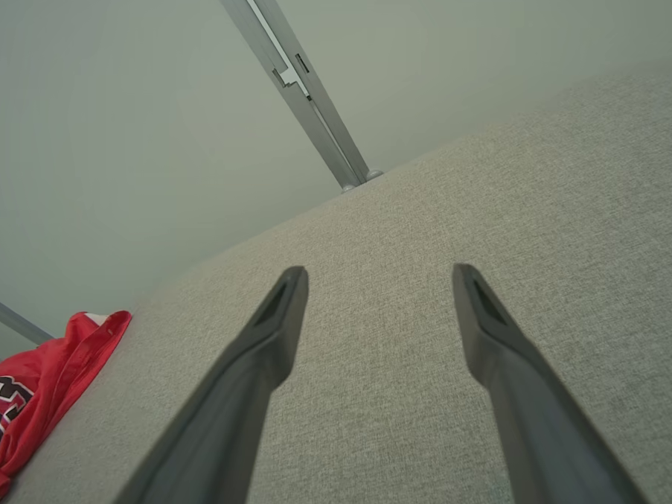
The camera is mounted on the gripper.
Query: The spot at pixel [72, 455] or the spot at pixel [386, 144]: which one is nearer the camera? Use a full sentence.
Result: Of the spot at pixel [72, 455] and the spot at pixel [386, 144], the camera is closer to the spot at pixel [72, 455].
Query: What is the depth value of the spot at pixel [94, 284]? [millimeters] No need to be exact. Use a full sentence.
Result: The depth at the spot at pixel [94, 284] is 889 mm.
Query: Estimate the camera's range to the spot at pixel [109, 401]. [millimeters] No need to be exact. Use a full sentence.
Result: In this image, the depth of the spot at pixel [109, 401] is roughly 367 mm.
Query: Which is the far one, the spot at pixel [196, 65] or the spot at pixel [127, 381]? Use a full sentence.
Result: From the camera's viewpoint, the farther of the spot at pixel [196, 65] and the spot at pixel [127, 381] is the spot at pixel [196, 65].
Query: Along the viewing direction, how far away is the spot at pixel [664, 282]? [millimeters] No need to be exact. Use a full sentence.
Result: The range from the camera to the spot at pixel [664, 282] is 179 mm.
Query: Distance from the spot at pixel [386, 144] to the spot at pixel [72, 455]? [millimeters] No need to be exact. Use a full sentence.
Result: The distance of the spot at pixel [72, 455] from the spot at pixel [386, 144] is about 612 mm.
